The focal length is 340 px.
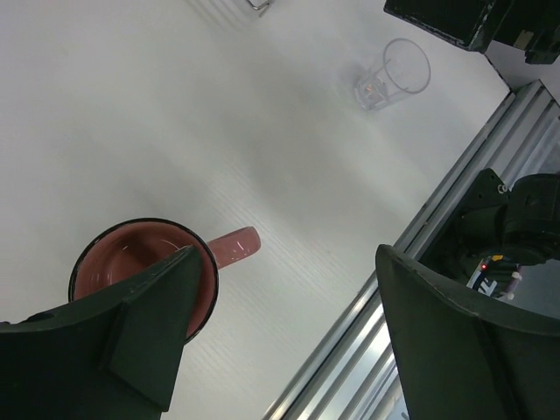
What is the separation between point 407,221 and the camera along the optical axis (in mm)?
430

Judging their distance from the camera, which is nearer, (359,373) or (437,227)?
(359,373)

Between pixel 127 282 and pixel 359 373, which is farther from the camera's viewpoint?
pixel 359 373

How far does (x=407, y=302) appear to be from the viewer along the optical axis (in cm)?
10.9

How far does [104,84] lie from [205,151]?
112mm

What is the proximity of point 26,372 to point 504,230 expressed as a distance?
41.3 cm

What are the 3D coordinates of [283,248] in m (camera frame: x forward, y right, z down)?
(0.367, -0.001, 0.041)

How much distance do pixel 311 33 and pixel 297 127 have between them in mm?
123

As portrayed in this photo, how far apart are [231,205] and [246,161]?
5.0 centimetres

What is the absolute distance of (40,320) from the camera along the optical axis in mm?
71

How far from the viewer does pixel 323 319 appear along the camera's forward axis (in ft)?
1.23

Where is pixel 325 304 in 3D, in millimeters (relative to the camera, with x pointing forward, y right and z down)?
(377, 46, 104)

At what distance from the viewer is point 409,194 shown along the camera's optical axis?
1.431 feet

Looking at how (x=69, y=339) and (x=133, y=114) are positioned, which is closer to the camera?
(x=69, y=339)

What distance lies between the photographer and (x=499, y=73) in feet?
1.79

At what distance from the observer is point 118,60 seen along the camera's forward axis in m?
0.33

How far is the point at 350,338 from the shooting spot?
0.38m
